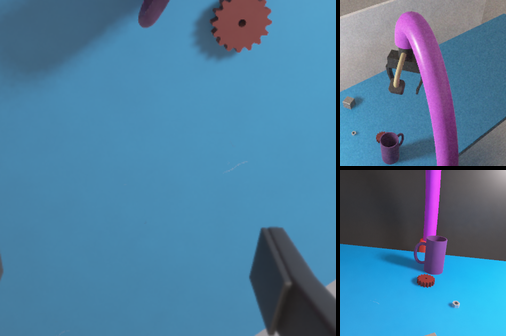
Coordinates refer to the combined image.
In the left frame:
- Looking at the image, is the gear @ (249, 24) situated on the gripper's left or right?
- right
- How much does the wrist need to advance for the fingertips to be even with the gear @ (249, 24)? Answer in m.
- 0.285 m
